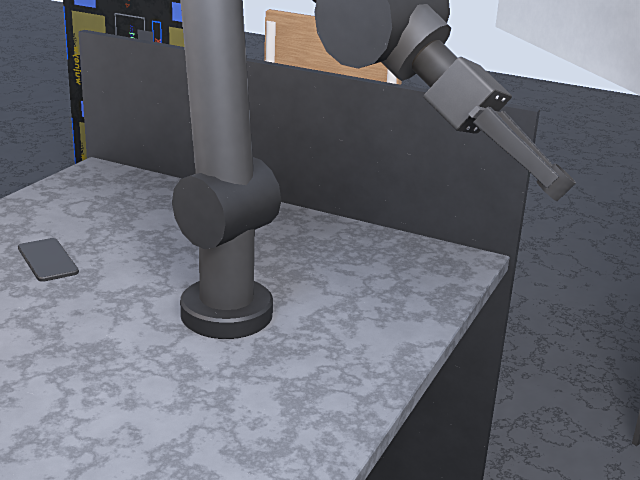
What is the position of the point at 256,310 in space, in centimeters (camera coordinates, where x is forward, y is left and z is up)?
(138.7, 9.5, -10.6)

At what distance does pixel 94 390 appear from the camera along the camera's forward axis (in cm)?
124.4

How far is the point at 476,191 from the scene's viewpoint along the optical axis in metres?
1.655

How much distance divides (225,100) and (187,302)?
326 millimetres

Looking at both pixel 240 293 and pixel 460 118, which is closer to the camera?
pixel 460 118

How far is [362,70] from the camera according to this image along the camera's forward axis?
2554 millimetres

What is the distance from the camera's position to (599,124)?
4.591 m

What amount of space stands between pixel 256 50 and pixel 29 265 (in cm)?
423.7

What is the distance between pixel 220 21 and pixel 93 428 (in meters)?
0.551

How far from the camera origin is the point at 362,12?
1.012 m

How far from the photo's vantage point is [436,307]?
4.894 feet

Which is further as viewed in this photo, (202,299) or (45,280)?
(45,280)

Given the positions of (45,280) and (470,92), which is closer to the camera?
(470,92)

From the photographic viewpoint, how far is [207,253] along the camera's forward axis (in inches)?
53.30

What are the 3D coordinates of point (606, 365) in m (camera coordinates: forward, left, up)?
(2.593, -0.803, -0.352)

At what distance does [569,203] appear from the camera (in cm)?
365.0

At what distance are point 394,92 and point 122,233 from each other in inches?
21.85

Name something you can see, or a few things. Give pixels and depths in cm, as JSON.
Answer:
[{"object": "phone", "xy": [48, 259], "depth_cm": 156.3}]
